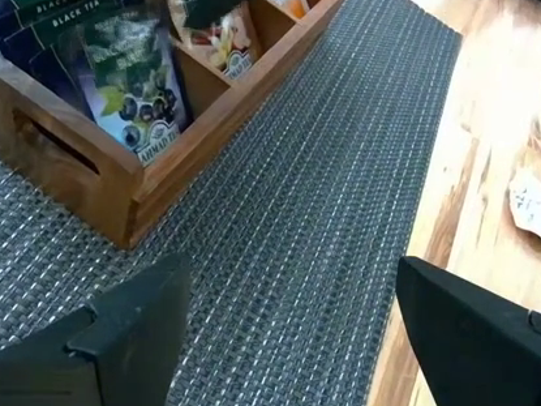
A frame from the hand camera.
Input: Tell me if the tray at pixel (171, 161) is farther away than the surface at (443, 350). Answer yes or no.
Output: yes
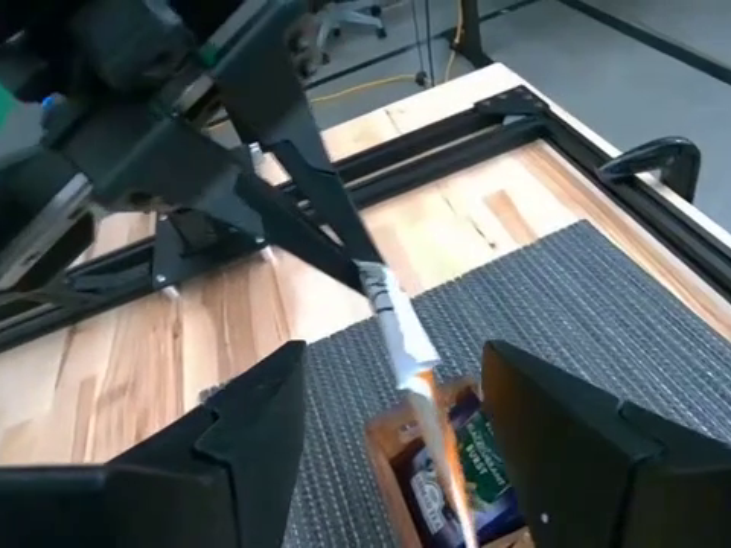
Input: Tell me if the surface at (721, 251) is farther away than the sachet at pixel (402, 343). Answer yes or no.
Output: yes
